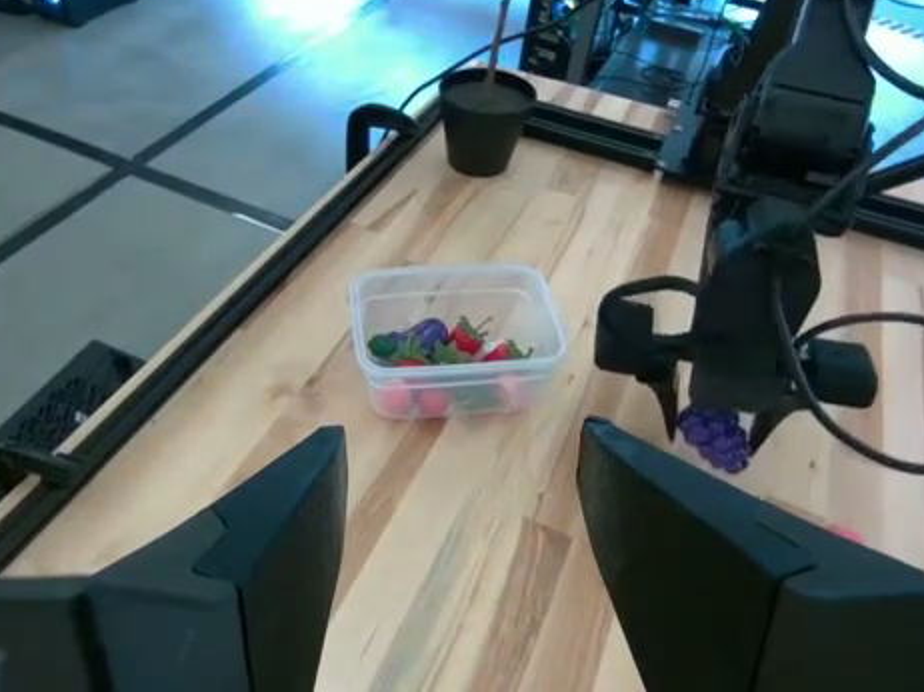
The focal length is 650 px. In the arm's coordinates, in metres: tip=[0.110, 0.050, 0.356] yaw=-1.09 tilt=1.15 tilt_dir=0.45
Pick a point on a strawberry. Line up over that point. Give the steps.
Strawberry: pixel (435, 399)
Spot straight below the gripper: below the image
Gap right in the image ≈ 0.039 m
Gap up in the image ≈ 0.291 m
Image right, in the arm's axes = (cos(yaw), sin(yaw)) = (cos(-1.09), sin(-1.09)) = (0.462, -0.887)
Image up, in the arm's axes = (-sin(yaw), cos(yaw)) = (0.887, 0.462)
Move = gap right × image right + gap up × image up = 0.039 × (0.462, -0.887) + 0.291 × (0.887, 0.462) = (0.276, 0.100) m
New position = tip + move = (0.110, 0.050) + (0.276, 0.100) = (0.386, 0.150) m
Distance to move = √(0.276² + 0.100²) = 0.294 m
Lined up before moving (within 0.02 m)? 0.294 ≥ 0.02, so no
